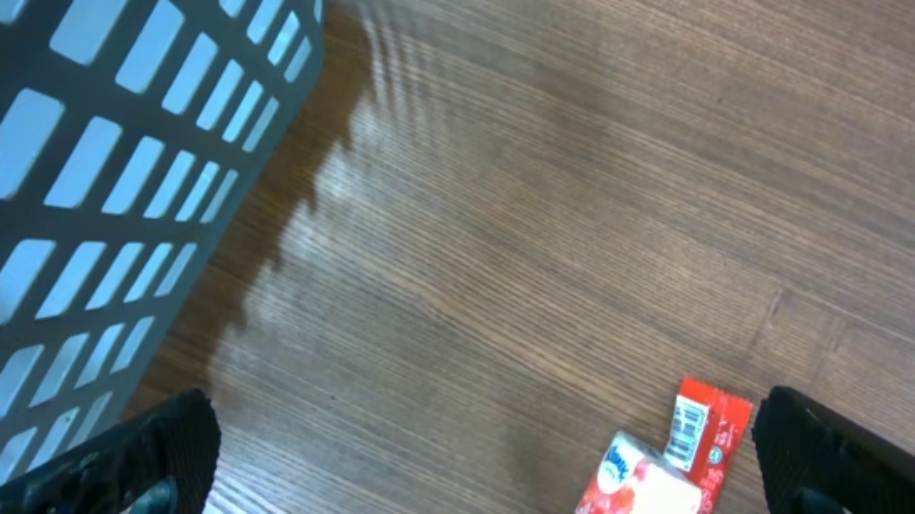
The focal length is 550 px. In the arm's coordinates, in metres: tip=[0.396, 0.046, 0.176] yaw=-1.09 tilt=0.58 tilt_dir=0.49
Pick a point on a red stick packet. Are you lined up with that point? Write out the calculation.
Red stick packet: at (711, 424)
Where the gripper would land: (491, 338)
Gap right in the image ≈ 0.109 m
Gap up in the image ≈ -0.041 m
Image right, in the arm's axes = (cos(yaw), sin(yaw)) = (cos(-1.09), sin(-1.09)) = (0.462, -0.887)
Image up, in the arm's axes = (-sin(yaw), cos(yaw)) = (0.887, 0.462)
Move = gap right * image right + gap up * image up = 0.109 * (0.462, -0.887) + (-0.041) * (0.887, 0.462) = (0.014, -0.116) m
Target = tip + move = (0.396, 0.046) + (0.014, -0.116) = (0.410, -0.070) m
Length of the move = sqrt(0.014^2 + (-0.116)^2) = 0.117 m
Lined up (within 0.02 m)? 0.117 >= 0.02, so no
